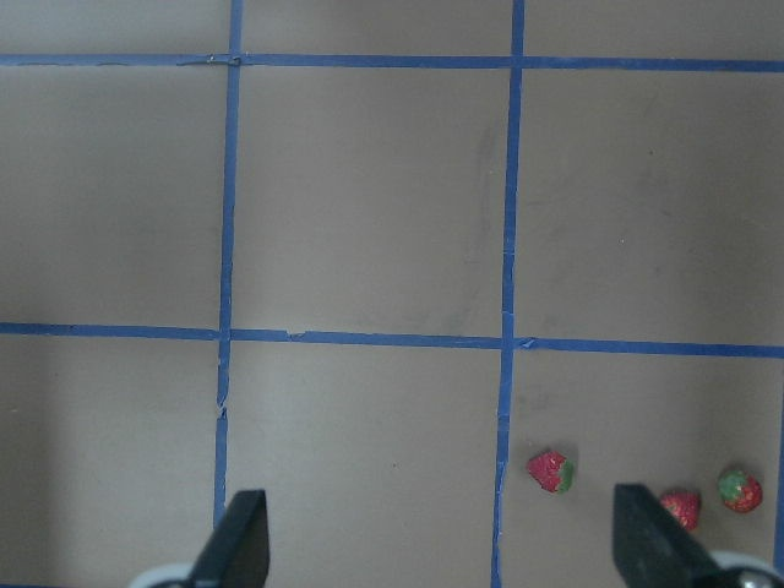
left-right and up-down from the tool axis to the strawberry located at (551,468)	right: 11 cm, down: 11 cm
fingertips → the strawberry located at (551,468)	33 cm
